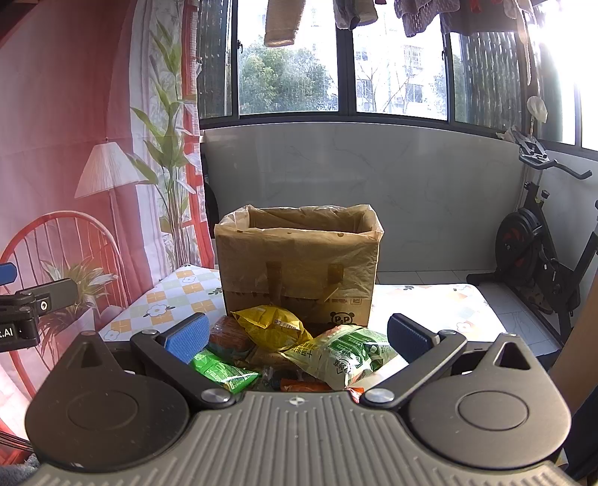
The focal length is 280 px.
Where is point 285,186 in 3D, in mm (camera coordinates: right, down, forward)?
(-68, -375, 1712)

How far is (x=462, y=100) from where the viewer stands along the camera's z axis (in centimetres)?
152.1

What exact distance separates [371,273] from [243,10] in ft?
6.420

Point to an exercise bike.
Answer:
(539, 254)

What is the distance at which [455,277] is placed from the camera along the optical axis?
68.01 inches

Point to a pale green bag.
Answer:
(346, 354)

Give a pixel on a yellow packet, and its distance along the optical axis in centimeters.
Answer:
[270, 323], 43.0 centimeters

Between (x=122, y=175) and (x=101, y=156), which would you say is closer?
(x=101, y=156)

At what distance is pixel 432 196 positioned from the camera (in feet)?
5.392

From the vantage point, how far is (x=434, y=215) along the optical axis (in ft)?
5.540

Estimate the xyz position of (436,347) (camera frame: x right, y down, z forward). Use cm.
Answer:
(4.5, 3.2, 7.7)

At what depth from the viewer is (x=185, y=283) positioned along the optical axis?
2.532 ft

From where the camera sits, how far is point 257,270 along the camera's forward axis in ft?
1.681

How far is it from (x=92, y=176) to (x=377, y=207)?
155.6cm

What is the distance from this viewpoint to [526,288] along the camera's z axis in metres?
1.386

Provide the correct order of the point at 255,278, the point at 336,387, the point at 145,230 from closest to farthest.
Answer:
1. the point at 336,387
2. the point at 255,278
3. the point at 145,230

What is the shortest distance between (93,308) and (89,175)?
12.82 inches

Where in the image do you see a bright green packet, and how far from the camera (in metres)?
(219, 369), 0.381 metres

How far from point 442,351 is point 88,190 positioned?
714mm

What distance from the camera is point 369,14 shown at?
31.19 inches

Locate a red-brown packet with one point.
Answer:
(227, 336)

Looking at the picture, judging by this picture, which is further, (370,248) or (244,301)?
(244,301)

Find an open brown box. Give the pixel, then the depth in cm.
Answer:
[299,262], 49.1 cm
